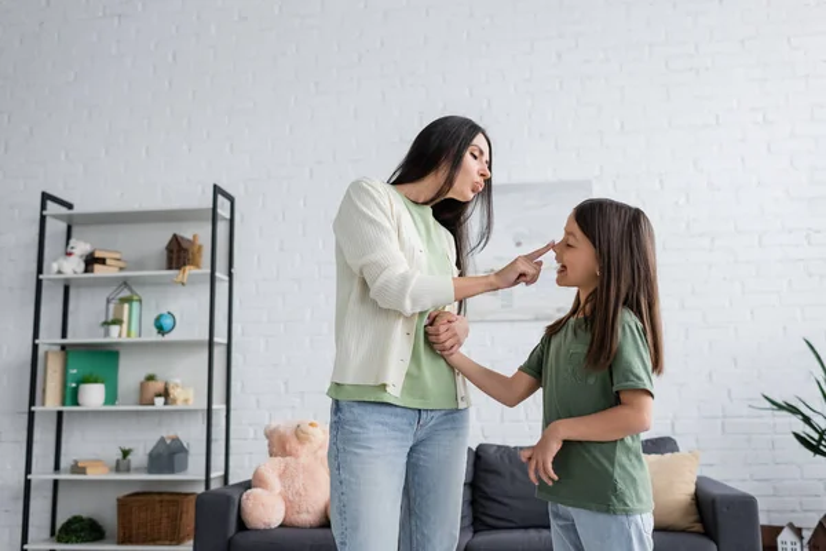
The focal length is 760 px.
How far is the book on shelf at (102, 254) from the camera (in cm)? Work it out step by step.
Edges: (87, 254), (121, 257)
Real size: about 17.2 cm
Size in pixels = sqrt((121 - 87)^2 + (257 - 254)^2) = 34 px
Depth = focal length * real size / size in pixels = 760 * 17.2 / 34 = 384.5 cm
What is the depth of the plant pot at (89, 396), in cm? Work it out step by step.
Edges: (77, 395), (105, 395)
Real size: about 13.3 cm
Size in pixels = 105 - 77 = 28 px
Depth = focal length * real size / size in pixels = 760 * 13.3 / 28 = 361.0 cm
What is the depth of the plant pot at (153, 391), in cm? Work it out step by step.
Edges: (139, 392), (165, 392)
Real size: about 12.4 cm
Size in pixels = 165 - 139 = 26 px
Depth = focal length * real size / size in pixels = 760 * 12.4 / 26 = 362.5 cm
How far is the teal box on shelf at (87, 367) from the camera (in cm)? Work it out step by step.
Edges: (77, 349), (77, 405)
Real size: about 28.1 cm
Size in pixels = 405 - 349 = 56 px
Depth = focal length * real size / size in pixels = 760 * 28.1 / 56 = 381.4 cm
